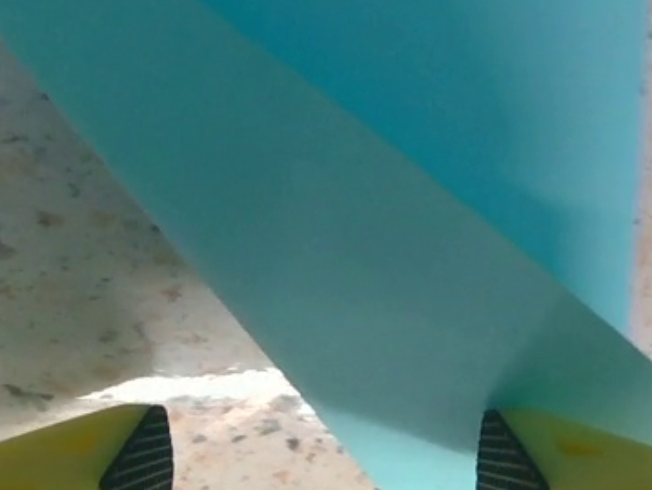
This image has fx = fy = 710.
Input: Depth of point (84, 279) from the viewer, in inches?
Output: Maybe 3.9 in.
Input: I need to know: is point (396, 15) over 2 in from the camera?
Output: yes
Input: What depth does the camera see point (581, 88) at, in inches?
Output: Depth: 4.3 in.
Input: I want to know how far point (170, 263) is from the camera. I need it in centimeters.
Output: The camera is 10.1 cm from point (170, 263).
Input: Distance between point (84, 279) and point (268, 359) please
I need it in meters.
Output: approx 0.031 m
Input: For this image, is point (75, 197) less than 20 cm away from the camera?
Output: yes
